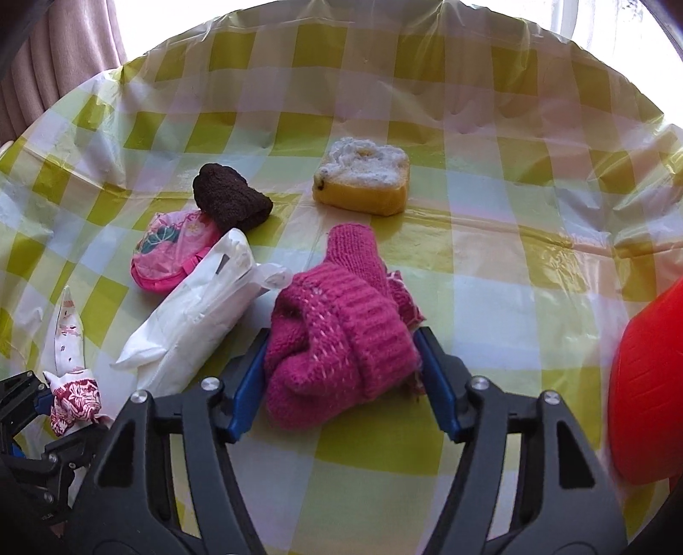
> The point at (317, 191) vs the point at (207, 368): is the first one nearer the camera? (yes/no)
No.
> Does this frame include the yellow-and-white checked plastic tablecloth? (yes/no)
Yes.
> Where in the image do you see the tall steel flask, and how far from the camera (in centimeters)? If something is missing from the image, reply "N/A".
N/A
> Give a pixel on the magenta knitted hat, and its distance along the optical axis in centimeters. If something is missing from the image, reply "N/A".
(337, 337), 8cm
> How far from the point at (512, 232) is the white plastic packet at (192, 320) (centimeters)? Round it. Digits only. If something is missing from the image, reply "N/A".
20
